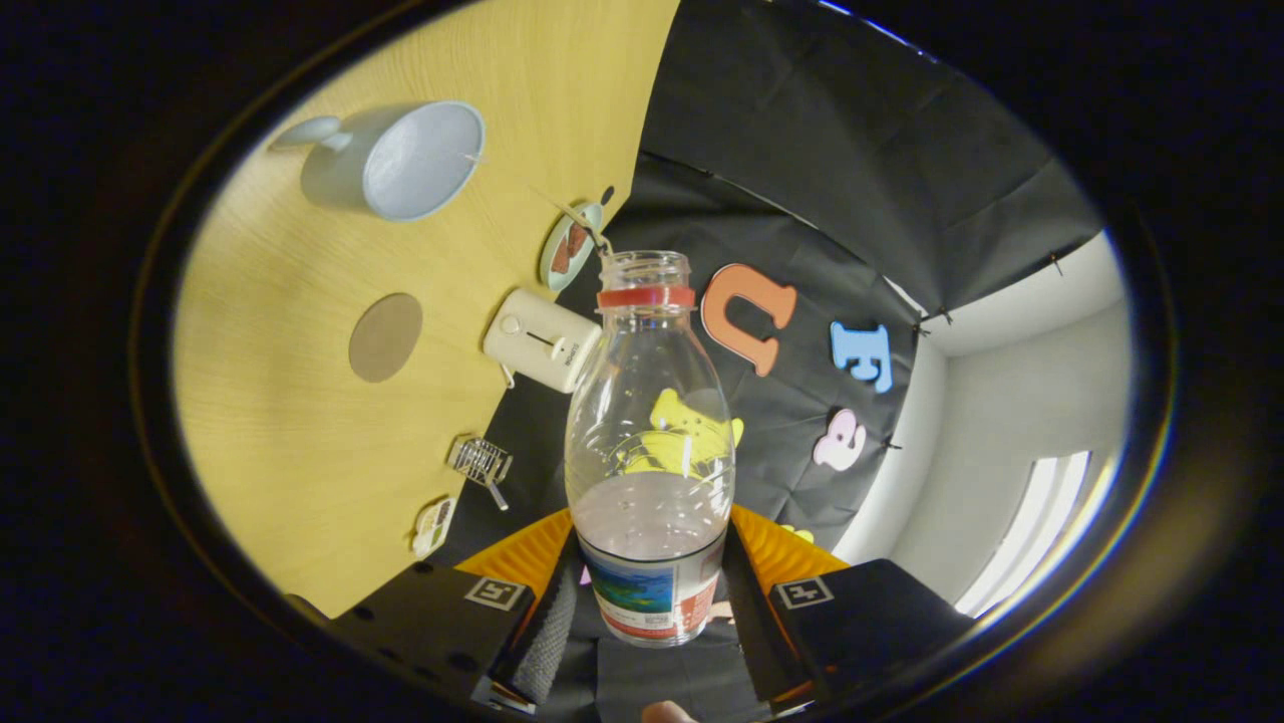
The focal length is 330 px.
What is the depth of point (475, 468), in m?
0.521
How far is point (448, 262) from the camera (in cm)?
30.0
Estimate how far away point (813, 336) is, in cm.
105.2
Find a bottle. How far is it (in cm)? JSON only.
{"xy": [653, 430], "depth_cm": 9.4}
